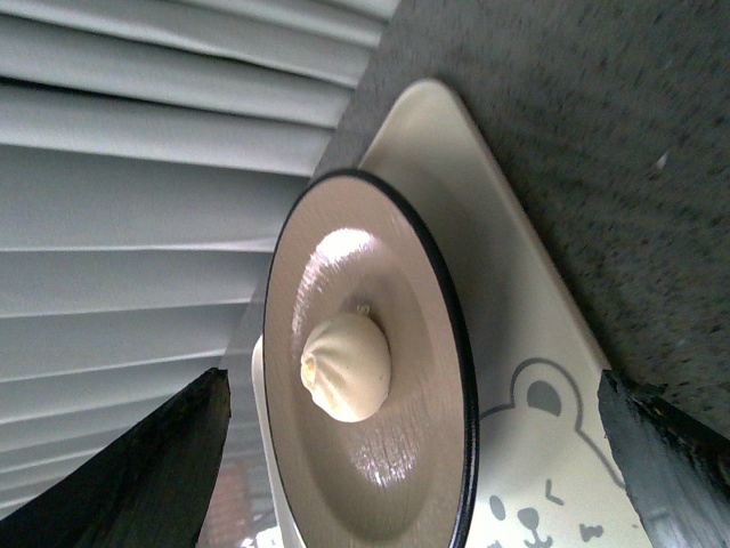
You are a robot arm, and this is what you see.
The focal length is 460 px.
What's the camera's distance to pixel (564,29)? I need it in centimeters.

~17.1cm

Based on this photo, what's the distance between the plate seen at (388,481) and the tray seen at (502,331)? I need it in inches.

~4.0in

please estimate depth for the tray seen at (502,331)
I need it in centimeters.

~19.5cm

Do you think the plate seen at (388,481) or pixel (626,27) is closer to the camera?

pixel (626,27)

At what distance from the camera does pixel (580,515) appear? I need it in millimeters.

~163mm

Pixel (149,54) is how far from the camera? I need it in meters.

~0.253m

